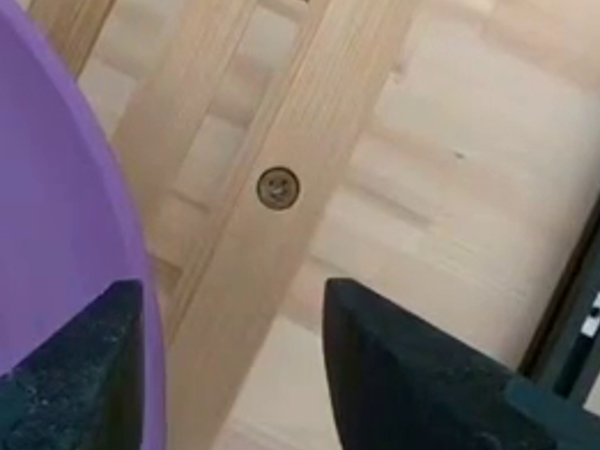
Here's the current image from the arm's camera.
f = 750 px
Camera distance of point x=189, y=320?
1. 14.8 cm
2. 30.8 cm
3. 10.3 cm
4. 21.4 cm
1

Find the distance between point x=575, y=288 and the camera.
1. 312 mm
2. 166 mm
1

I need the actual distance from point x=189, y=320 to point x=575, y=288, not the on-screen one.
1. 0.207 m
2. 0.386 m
1

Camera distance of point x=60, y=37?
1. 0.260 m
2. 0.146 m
2

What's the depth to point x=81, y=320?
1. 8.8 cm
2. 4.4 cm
1

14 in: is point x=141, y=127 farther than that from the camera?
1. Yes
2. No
2

